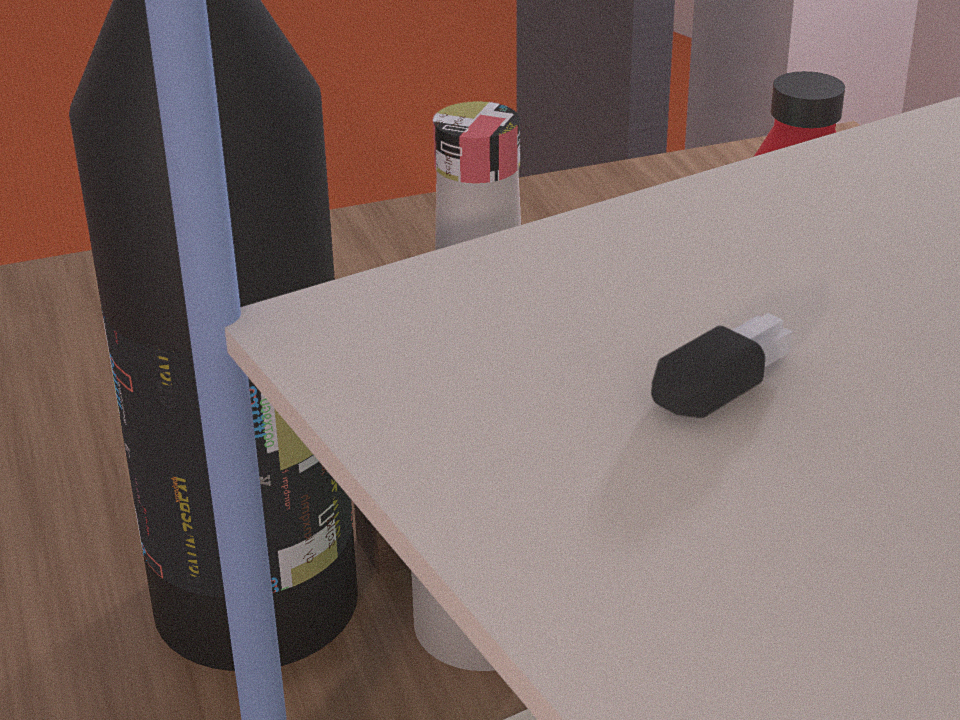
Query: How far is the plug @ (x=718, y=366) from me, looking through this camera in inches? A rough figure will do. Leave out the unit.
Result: 16
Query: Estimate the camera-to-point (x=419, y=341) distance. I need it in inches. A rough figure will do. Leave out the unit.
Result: 17
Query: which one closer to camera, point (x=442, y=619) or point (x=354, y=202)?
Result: point (x=442, y=619)
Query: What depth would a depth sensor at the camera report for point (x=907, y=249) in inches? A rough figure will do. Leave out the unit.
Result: 19
